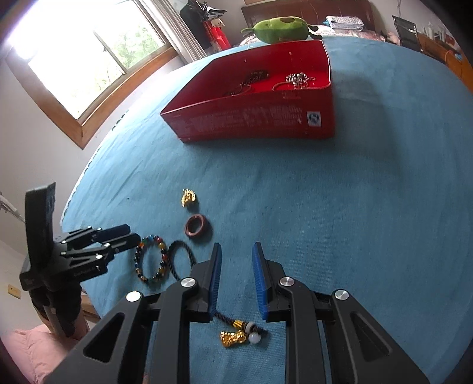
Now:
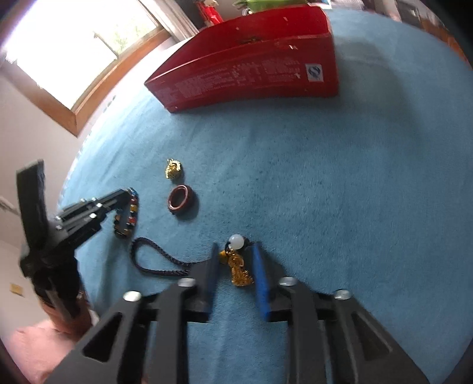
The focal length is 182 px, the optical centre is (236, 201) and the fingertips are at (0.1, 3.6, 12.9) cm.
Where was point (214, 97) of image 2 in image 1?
[225, 133]
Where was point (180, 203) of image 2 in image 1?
[196, 230]
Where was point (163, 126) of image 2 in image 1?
[176, 156]
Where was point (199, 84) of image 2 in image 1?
[212, 121]
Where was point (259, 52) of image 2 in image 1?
[267, 100]
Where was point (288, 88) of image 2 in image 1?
[291, 131]
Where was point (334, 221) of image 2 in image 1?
[324, 248]
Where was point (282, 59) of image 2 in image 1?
[287, 107]
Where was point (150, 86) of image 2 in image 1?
[166, 117]
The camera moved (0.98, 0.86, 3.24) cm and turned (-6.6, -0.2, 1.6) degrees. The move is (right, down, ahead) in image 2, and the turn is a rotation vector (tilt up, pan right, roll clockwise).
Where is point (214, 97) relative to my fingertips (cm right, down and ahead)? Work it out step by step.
In image 1: (225, 133)
Lens distortion: too large to triangulate
Estimated depth ≈ 19.9 cm
Right of the camera ≈ -2.7 cm
Down from the camera ≈ -13.0 cm
Offset = (right, down, depth) - fingertips = (-2.7, -13.0, 19.9) - (0.1, 3.6, 12.9) = (-2.8, -16.6, 7.0) cm
Between the fingers? no
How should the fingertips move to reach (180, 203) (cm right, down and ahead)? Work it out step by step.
In image 1: (196, 230)
Lens distortion: small
Without the rotation = (196, 230) rotated by (6.6, 0.2, -1.6) degrees = (198, 210)
Shift in x = 198 - 180 = 18 px
Pixels from centre = 198 - 236 = -38 px
Depth = (focal length × move right - pixels from centre × move ahead) / shift = (182 × 0.98 - (-38) × 3.24) / 18 = (178.36 - (-123.12)) / 18 = 301.48 / 18 = 16.7 cm
Right of the camera ≈ -5.3 cm
Down from the camera ≈ 0.2 cm
Offset = (right, down, depth) - fingertips = (-5.3, 0.2, 16.7) - (0.1, 3.6, 12.9) = (-5.4, -3.4, 3.8) cm
Between the fingers? no
